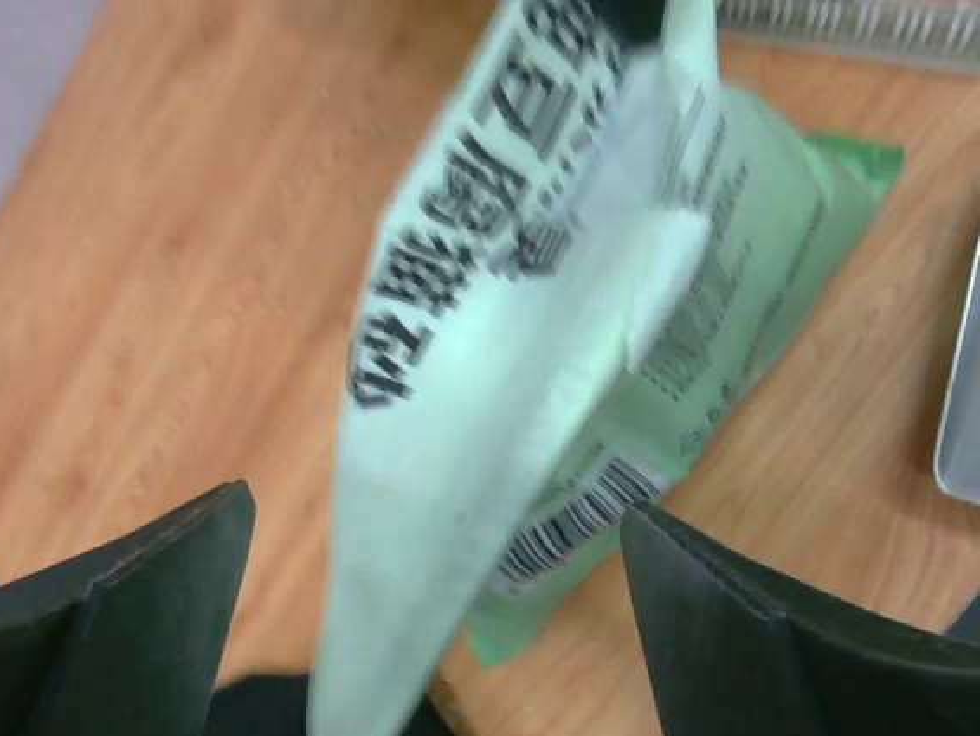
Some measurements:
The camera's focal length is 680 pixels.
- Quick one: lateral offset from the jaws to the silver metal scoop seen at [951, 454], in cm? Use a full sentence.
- The lateral shift required before the jaws line up with the silver metal scoop seen at [951, 454] is 16.6 cm right.
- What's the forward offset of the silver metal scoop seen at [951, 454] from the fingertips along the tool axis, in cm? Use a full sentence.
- Only counting the approach direction, the silver metal scoop seen at [951, 454] is forward of the fingertip plane by 5.3 cm.
